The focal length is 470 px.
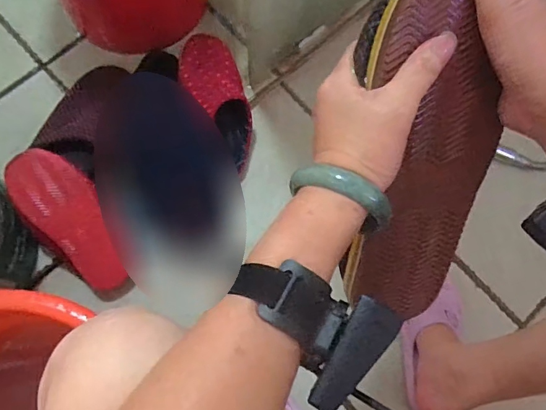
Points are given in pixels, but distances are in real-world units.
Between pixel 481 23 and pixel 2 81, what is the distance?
810 millimetres

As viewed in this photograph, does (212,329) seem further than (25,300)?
No

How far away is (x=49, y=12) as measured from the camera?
89.5cm

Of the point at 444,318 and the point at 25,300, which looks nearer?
the point at 25,300

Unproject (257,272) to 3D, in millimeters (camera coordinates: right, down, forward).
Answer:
(-8, 38, 263)

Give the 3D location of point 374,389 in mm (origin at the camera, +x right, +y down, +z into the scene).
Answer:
(158, 288, 742)

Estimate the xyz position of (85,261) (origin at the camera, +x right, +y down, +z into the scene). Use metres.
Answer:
(-0.285, 0.085, 0.719)

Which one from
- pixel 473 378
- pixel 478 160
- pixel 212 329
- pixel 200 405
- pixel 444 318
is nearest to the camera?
pixel 200 405

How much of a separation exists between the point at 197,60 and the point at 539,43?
22.52 inches

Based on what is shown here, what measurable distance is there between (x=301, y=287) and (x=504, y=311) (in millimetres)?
668

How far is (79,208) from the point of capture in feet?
2.36

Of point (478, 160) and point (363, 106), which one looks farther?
point (478, 160)

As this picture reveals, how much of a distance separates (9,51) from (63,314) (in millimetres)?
576

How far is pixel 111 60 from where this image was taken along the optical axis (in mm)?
905

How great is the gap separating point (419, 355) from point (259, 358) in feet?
1.75

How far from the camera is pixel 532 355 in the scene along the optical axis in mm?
540

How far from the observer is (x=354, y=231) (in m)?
0.28

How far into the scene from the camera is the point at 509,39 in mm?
281

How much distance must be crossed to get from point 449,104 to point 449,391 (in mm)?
460

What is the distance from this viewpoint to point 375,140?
0.929 feet

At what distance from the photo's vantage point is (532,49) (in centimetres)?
27.2

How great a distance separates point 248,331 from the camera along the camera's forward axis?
0.797ft

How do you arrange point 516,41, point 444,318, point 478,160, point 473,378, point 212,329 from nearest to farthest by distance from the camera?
point 212,329, point 516,41, point 478,160, point 473,378, point 444,318
